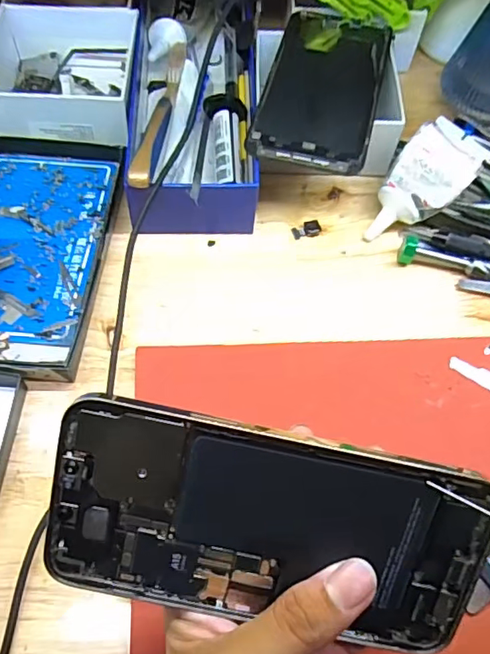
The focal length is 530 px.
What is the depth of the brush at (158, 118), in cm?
35.9
